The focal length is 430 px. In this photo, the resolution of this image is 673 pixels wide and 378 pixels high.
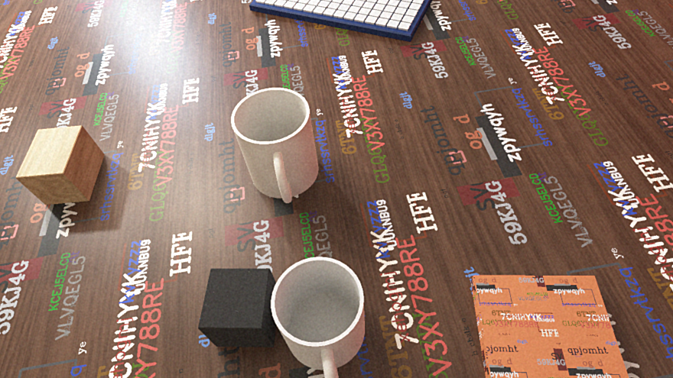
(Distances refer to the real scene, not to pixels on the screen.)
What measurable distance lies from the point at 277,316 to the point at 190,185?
0.258m

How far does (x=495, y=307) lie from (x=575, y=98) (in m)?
0.347

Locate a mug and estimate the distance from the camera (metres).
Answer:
(273, 124), 0.548 metres

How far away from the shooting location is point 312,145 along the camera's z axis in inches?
19.96

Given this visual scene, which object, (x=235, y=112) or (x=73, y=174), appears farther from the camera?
(x=73, y=174)

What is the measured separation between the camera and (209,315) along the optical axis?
0.393m

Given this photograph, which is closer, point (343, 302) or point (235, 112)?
point (343, 302)

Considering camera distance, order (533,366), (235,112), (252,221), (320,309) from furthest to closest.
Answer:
(252,221) > (235,112) > (320,309) > (533,366)

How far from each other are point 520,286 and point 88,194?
1.719ft

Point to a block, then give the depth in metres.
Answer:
(238,308), 0.395 metres

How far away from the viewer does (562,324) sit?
0.410 m

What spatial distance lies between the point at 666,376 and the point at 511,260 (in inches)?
6.37

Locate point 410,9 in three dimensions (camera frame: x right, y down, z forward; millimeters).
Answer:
(123, -301, 723)

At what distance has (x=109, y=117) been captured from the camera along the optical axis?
642 millimetres

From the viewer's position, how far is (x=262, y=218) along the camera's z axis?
1.709ft

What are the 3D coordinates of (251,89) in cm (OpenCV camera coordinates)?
(-12.9, -15.2, 65.8)

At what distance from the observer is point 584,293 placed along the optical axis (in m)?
0.426

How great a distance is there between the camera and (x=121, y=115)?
64.3cm

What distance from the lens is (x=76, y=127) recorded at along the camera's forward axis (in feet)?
1.801
